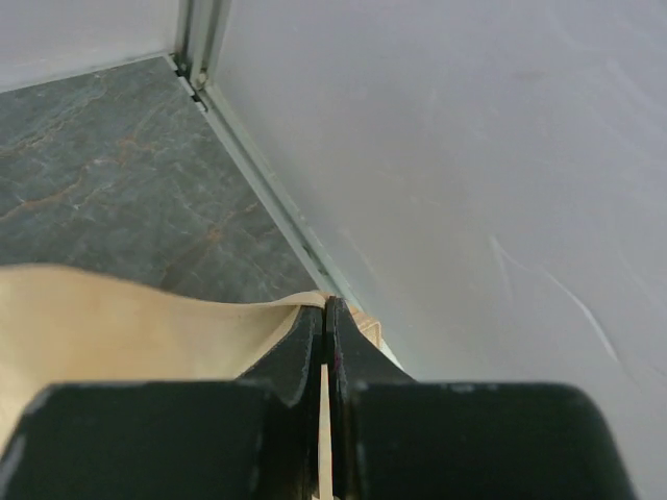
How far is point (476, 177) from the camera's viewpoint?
0.243 metres

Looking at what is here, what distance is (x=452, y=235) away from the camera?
27.6 cm

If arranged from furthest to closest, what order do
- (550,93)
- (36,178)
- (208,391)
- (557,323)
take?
(36,178), (557,323), (550,93), (208,391)

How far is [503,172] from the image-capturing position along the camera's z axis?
0.228 m

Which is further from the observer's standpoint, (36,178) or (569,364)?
(36,178)

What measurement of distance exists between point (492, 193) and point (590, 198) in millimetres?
52

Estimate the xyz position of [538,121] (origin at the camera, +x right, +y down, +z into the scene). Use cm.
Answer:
(10.4, -6.5, 20.3)

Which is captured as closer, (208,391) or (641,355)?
(208,391)

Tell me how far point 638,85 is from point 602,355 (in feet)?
0.485

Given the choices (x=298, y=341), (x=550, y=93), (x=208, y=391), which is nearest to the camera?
(x=208, y=391)

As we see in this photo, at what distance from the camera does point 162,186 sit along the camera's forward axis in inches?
12.79

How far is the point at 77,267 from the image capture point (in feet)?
0.921

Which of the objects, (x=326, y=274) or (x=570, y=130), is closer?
(x=570, y=130)

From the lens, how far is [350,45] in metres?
0.267

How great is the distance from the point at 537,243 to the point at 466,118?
82mm

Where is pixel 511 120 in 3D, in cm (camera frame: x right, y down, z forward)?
(9.4, -6.9, 21.3)

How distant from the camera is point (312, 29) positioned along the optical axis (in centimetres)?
28.5

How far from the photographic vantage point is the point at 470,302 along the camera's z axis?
0.952ft

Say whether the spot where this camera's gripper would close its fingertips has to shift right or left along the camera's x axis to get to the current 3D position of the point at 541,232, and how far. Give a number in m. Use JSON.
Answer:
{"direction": "right", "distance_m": 0.120}

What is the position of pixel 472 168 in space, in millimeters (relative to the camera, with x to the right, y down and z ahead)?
(84, -49, 242)

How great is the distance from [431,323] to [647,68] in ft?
0.714

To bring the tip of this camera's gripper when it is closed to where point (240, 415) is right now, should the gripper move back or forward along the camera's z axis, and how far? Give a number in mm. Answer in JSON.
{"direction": "back", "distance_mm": 116}

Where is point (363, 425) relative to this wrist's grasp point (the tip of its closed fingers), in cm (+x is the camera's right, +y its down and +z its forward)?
(0.4, -0.6, -11.6)

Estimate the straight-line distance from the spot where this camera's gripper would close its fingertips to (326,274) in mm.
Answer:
230

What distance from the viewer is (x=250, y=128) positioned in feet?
1.266

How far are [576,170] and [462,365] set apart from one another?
18.2 centimetres

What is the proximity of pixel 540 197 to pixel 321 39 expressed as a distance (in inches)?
7.10
